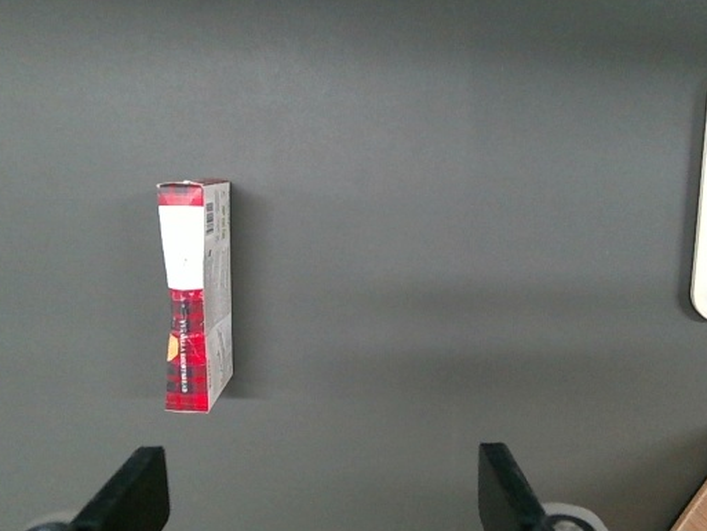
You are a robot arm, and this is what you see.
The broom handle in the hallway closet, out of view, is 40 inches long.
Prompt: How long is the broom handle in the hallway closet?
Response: The broom handle is 40 inches long.

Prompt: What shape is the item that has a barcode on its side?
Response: A tall, narrow rectangular box

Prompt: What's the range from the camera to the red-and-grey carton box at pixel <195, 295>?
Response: 45.2 cm.

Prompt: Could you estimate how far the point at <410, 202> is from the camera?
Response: 53.3 cm.

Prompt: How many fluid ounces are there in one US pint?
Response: There are 16 US fluid ounces in one US pint.

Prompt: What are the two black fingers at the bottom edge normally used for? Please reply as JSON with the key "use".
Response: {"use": "gripping and picking up objects"}

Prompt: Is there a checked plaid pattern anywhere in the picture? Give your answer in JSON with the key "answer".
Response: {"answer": "yes"}

